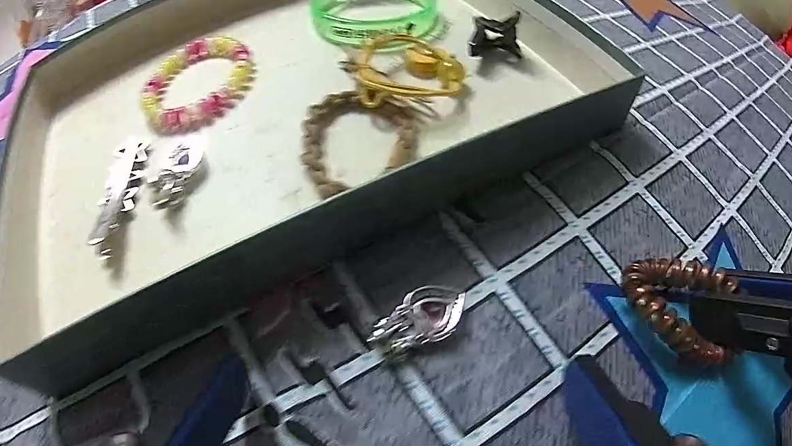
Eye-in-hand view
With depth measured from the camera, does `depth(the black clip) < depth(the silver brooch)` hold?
no
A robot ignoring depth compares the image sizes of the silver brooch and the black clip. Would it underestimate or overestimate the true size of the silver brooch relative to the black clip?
overestimate
